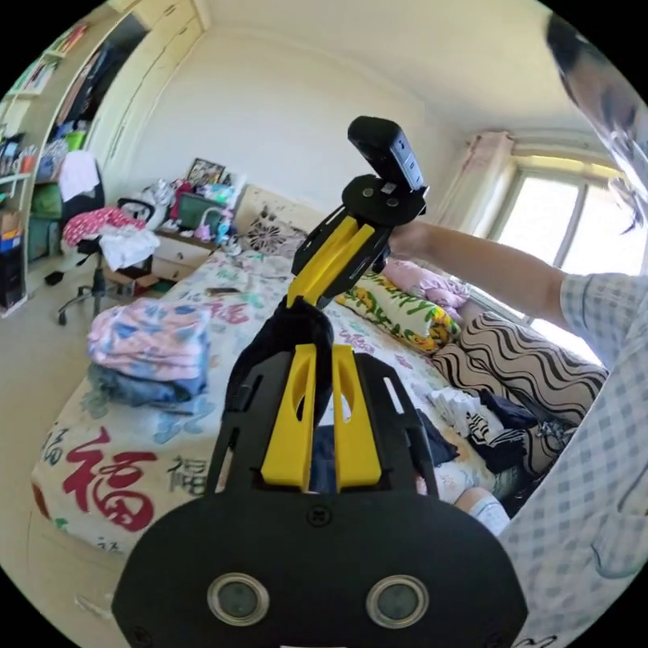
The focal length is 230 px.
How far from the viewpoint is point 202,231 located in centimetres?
190.8

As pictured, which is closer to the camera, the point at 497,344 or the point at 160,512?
the point at 160,512

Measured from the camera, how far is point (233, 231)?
2111 millimetres

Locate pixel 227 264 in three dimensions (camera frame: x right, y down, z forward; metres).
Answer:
(-0.764, -0.476, 1.662)

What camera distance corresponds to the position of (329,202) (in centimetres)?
246.8

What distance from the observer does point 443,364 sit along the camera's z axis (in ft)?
5.111

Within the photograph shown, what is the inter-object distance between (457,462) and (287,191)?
2808 mm

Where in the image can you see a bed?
(110, 471)

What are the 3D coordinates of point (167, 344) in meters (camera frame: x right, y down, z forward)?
(-0.350, 0.039, 0.429)

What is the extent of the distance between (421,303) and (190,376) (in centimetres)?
163.8

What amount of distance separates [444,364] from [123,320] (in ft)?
6.002

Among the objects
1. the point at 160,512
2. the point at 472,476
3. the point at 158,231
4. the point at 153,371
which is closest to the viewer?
the point at 160,512

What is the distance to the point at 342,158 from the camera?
227.4 centimetres

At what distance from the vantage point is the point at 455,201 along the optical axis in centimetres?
213.6

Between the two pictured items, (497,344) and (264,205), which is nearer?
(497,344)

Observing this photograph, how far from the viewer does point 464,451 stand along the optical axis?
77.9 centimetres

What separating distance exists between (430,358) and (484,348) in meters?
0.471

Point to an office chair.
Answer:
(98, 251)

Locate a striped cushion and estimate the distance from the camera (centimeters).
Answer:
(526, 357), 105.8 centimeters

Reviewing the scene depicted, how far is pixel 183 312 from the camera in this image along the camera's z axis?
0.549 m

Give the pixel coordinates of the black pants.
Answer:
(299, 333)
